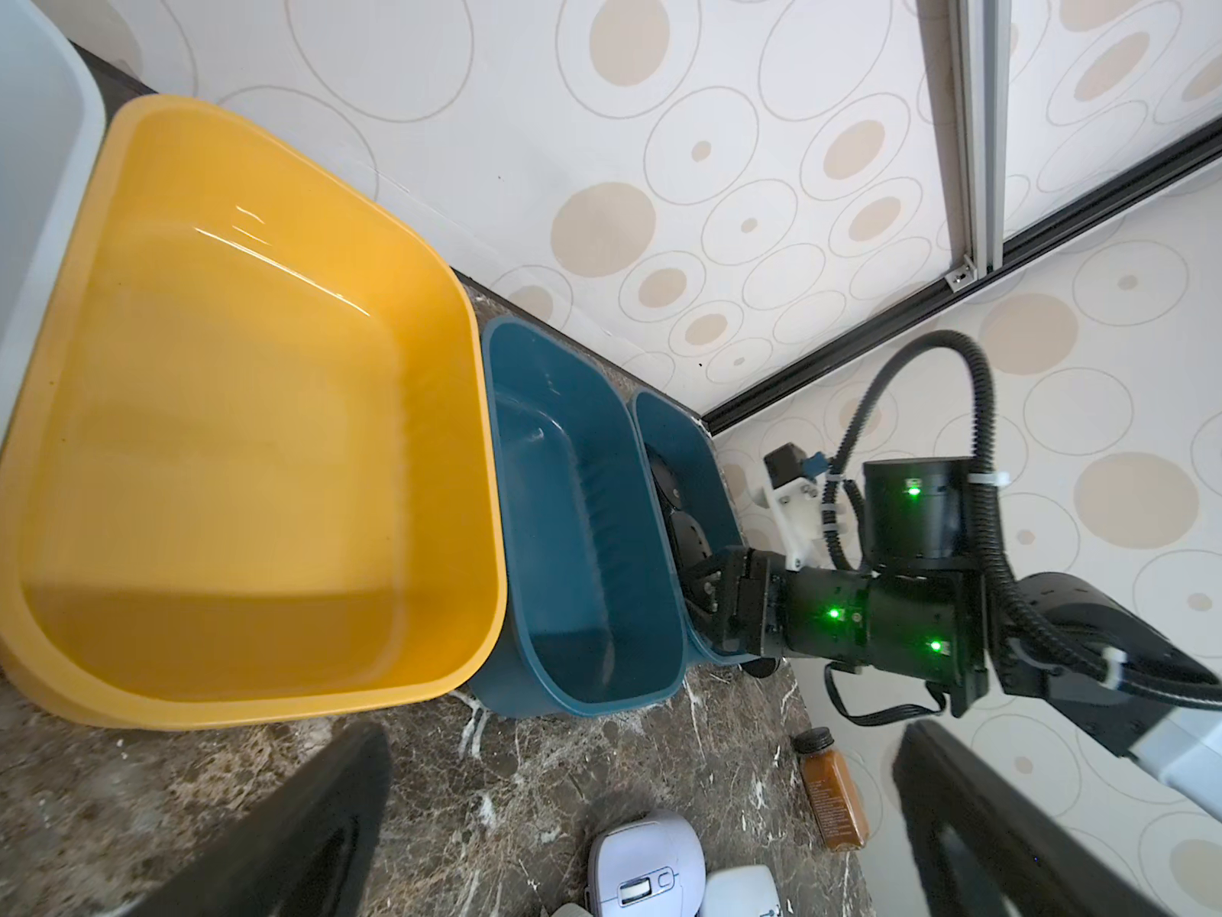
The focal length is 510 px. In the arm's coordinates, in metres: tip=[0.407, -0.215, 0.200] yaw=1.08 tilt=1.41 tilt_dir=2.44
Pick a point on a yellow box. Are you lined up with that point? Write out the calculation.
Yellow box: at (240, 555)
Going straight down, the gripper lands at: (194, 884)
Error right in the picture ≈ -0.044 m (measured parallel to the ground, though from here the point appears right of the landing spot)
Error up in the picture ≈ 0.098 m
Picture right, in the arm's axes = (cos(yaw), sin(yaw)) = (cos(1.08), sin(1.08)) = (0.471, 0.882)
Picture up, in the arm's axes = (-sin(yaw), cos(yaw)) = (-0.882, 0.471)
Move = error right · picture right + error up · picture up = -0.044 · (0.471, 0.882) + 0.098 · (-0.882, 0.471) = (-0.107, 0.007) m
Target = tip + move = (0.407, -0.215) + (-0.107, 0.007) = (0.300, -0.208) m
Length of the move = √((-0.107)² + 0.007²) = 0.107 m
Lined up (within 0.02 m)? 0.107 ≥ 0.02, so no
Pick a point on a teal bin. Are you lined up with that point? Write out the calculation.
Teal bin: at (591, 651)
Going straight down, the gripper lands at: (194, 884)
Error right in the picture ≈ 0.175 m
Error up in the picture ≈ 0.152 m
Picture right, in the arm's axes = (cos(yaw), sin(yaw)) = (cos(1.08), sin(1.08)) = (0.471, 0.882)
Picture up, in the arm's axes = (-sin(yaw), cos(yaw)) = (-0.882, 0.471)
Move = error right · picture right + error up · picture up = 0.175 · (0.471, 0.882) + 0.152 · (-0.882, 0.471) = (-0.052, 0.226) m
Target = tip + move = (0.407, -0.215) + (-0.052, 0.226) = (0.355, 0.011) m
Length of the move = √((-0.052)² + 0.226²) = 0.232 m
Lined up (within 0.02 m)? 0.232 ≥ 0.02, so no
